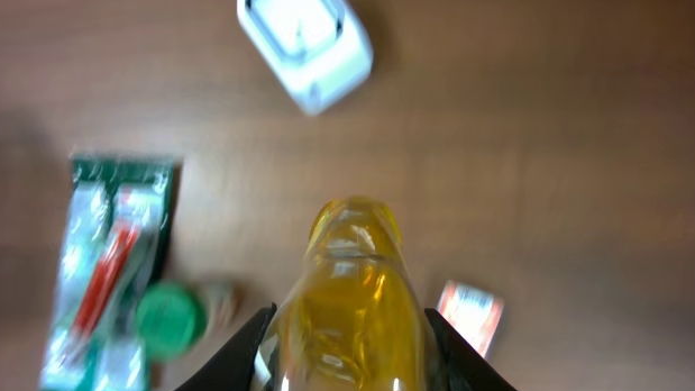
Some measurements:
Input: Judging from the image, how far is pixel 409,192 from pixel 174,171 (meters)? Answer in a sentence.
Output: As the crow flies, pixel 409,192 to pixel 174,171 is 0.282 m.
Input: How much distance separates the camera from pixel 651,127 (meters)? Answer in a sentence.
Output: Pixel 651,127 appears at a camera distance of 0.357 m.
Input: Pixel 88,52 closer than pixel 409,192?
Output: Nope.
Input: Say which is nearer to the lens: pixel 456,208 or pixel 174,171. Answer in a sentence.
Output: When pixel 456,208 and pixel 174,171 are compared by distance to the camera, the closer is pixel 456,208.
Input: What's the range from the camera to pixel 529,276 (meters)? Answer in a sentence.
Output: The camera sees pixel 529,276 at a depth of 0.367 m.
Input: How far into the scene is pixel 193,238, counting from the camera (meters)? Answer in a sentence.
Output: Seen from the camera, pixel 193,238 lies at a depth of 0.432 m.
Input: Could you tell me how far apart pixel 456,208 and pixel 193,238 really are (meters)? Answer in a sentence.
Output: Measured point to point, pixel 456,208 and pixel 193,238 are 0.303 m apart.
